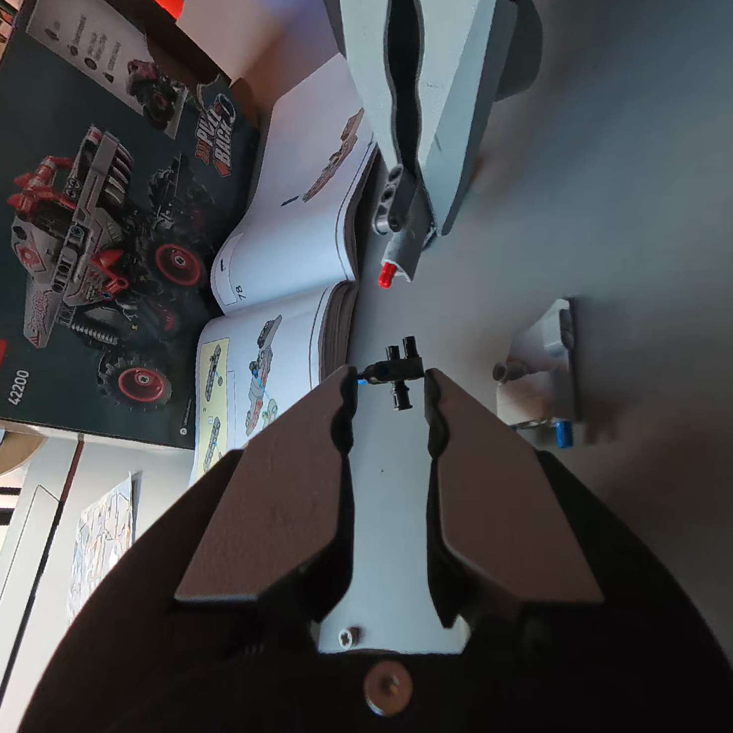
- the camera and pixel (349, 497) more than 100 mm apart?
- no
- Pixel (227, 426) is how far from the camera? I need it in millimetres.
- 247 mm
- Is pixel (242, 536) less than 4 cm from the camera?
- no
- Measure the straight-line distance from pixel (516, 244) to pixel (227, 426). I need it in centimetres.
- 18.8 cm
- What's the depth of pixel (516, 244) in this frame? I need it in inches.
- 6.5 in
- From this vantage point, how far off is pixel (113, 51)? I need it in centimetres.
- 27.9 cm
